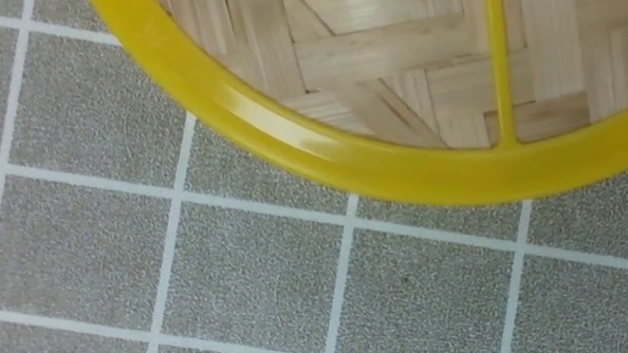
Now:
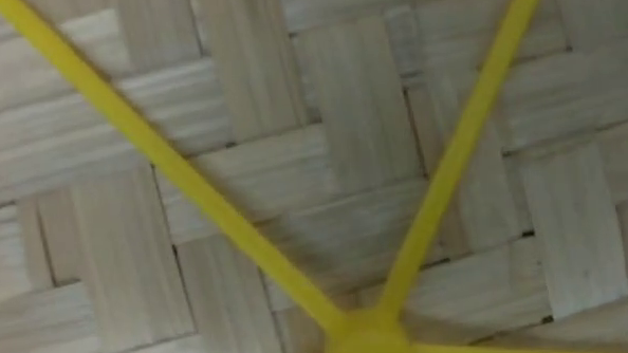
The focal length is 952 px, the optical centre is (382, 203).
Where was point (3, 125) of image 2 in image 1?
out of view
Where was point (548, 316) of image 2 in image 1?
out of view
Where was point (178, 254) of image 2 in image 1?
out of view
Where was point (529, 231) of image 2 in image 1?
out of view
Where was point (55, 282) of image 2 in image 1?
out of view
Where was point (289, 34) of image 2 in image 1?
out of view
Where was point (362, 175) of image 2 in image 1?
out of view
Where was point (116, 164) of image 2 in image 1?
out of view
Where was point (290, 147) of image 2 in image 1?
out of view
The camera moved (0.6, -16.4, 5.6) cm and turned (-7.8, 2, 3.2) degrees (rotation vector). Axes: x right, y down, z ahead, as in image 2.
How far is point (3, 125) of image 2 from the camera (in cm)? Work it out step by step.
Same point in image 1: out of view, so can't triangulate
Depth ≈ 15.6 cm
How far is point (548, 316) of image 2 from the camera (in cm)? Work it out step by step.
Same point in image 1: out of view, so can't triangulate
Depth ≈ 16.0 cm
